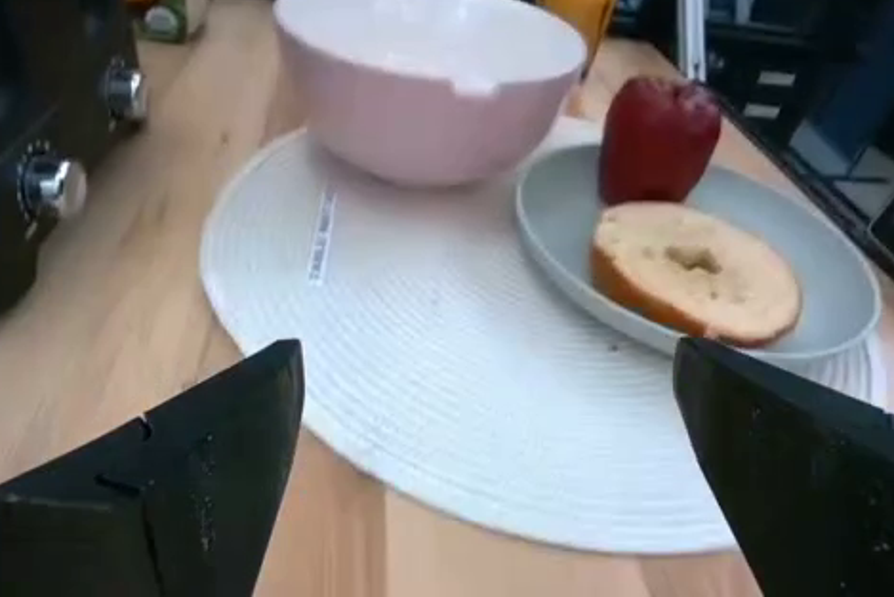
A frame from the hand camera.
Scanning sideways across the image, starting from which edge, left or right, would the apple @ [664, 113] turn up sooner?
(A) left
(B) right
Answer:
B
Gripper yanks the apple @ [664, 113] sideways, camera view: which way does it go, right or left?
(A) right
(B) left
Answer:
B
